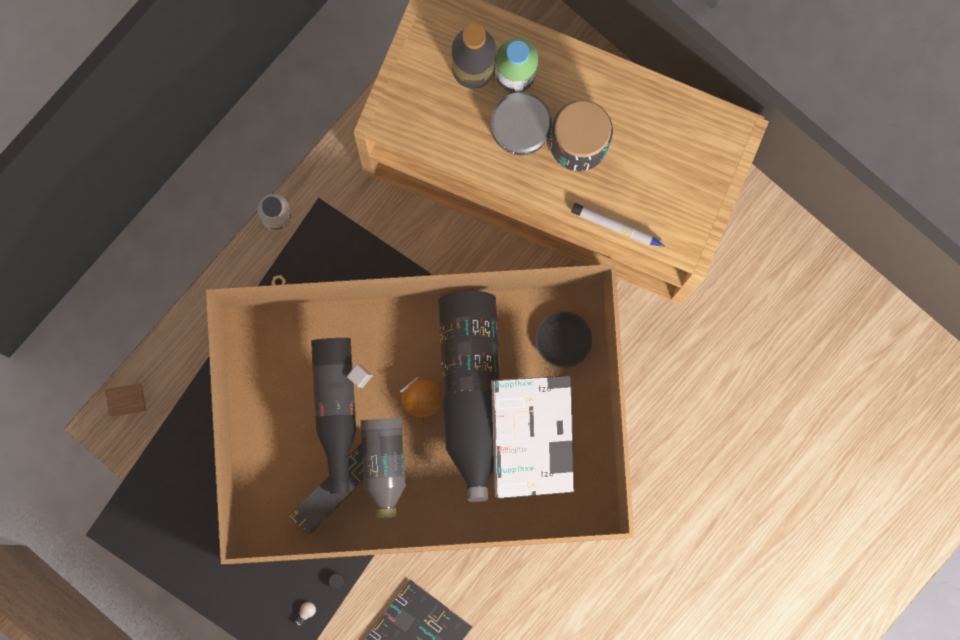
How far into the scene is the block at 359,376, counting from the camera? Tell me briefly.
Somewhere near 3.91 metres.

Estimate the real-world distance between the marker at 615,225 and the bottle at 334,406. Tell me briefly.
About 0.54 metres.

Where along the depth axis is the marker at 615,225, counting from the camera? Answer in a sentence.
The camera is 3.67 metres from the marker at 615,225.

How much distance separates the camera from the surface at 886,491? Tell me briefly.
Roughly 4.05 metres from the viewpoint.

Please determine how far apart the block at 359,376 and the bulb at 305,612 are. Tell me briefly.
Straight line: 0.38 metres.

